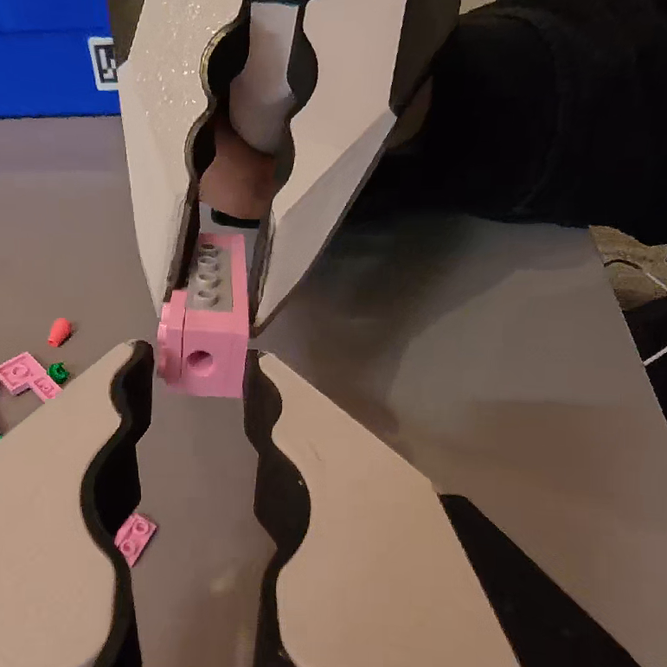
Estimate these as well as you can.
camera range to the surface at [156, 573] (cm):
20.3
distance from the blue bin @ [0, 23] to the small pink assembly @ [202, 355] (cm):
33.7
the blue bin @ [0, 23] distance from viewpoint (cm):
38.2
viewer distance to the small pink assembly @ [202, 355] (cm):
14.1
